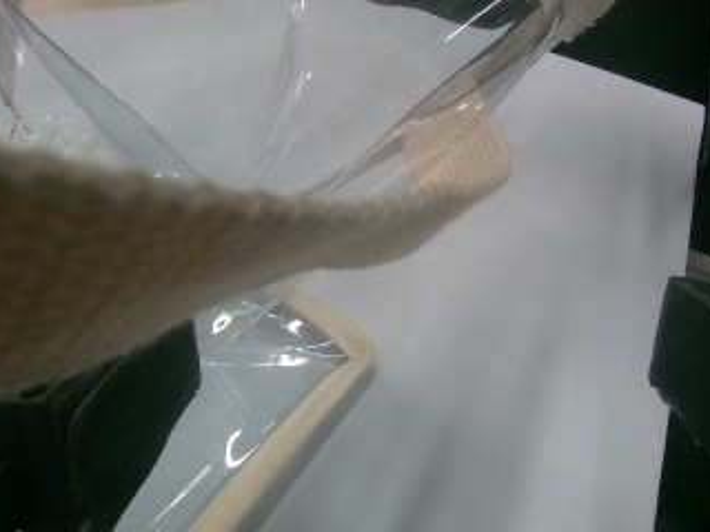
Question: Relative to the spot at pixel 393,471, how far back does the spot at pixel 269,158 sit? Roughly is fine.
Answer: 137 millimetres.

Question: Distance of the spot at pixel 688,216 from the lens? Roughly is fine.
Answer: 314 millimetres.

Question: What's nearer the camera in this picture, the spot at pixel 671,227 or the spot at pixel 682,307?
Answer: The spot at pixel 682,307.

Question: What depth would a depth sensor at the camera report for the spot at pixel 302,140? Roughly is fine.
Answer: 316 millimetres.

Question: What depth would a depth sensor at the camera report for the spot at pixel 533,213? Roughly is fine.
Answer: 290 millimetres.

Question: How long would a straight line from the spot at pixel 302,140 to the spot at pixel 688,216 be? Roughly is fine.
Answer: 264 millimetres.

